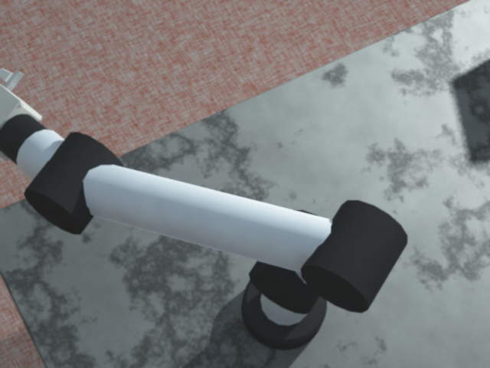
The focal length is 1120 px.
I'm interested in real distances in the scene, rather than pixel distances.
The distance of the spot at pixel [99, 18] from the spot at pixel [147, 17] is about 0.4 feet.
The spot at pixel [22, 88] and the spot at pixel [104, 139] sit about 0.7 feet from each other.
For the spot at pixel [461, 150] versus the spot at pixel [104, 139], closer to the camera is the spot at pixel [461, 150].
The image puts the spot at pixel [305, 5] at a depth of 8.7 feet.
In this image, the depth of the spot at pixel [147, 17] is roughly 8.5 feet.
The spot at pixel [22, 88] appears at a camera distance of 8.2 feet.
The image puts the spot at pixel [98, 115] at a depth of 8.2 feet.
